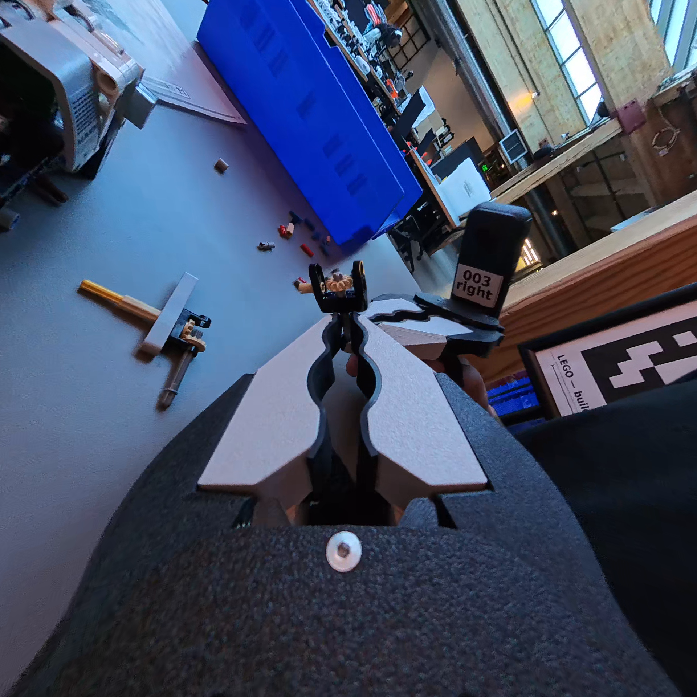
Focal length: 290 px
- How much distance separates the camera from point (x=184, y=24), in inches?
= 12.4
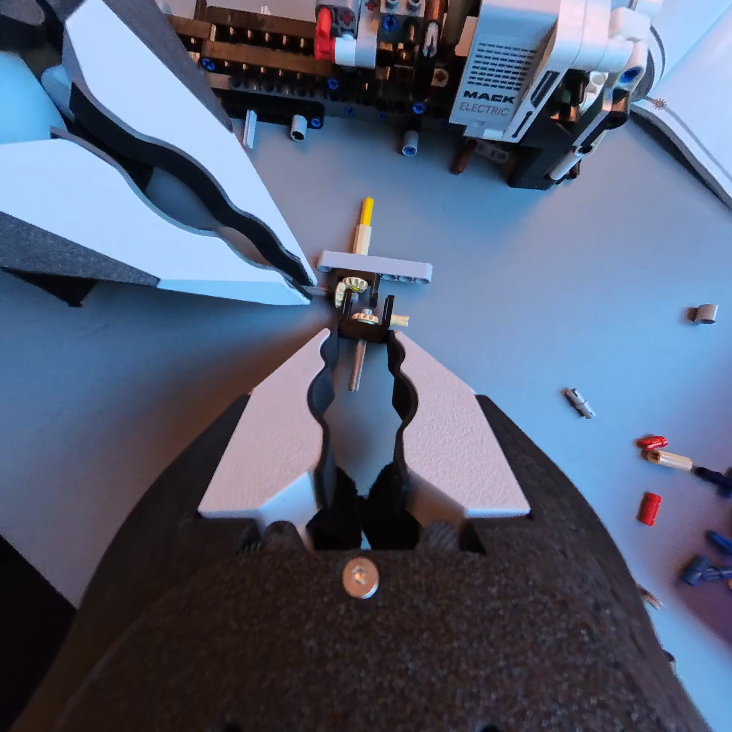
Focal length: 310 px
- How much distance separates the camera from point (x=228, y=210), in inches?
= 4.4
